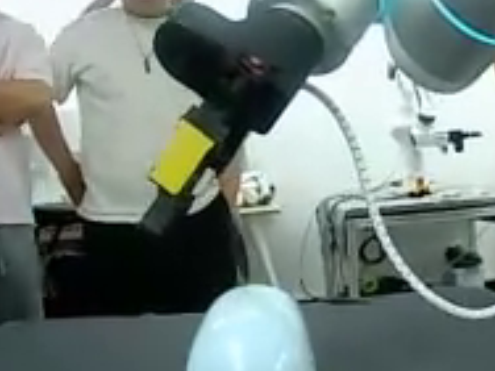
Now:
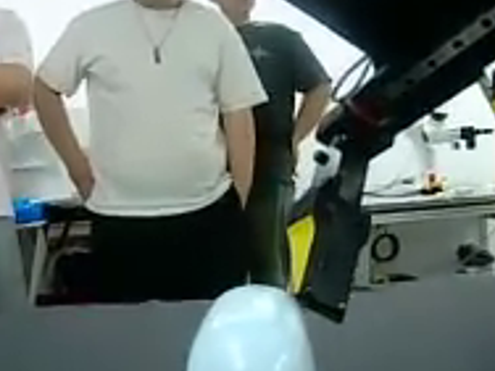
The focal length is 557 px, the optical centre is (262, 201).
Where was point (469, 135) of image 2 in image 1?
[457, 138]
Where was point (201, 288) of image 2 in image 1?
[194, 292]
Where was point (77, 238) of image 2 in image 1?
[68, 241]
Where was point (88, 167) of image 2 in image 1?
[79, 173]
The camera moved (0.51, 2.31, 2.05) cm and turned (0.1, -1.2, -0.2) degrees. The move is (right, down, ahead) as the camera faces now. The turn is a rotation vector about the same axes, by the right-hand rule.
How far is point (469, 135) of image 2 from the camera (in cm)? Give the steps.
In image 1: (457, 138)
Lens distortion: too large to triangulate
Depth by eye ≈ 252.9 cm
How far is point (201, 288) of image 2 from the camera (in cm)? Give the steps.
In image 1: (194, 292)
Lens distortion: small
With the camera's turn undone = (194, 292) rotated by (-0.1, 1.2, 0.2) degrees = (205, 293)
Shift in y = 293 - 288 = 5 px, too small to triangulate
Depth by eye ≈ 157.0 cm
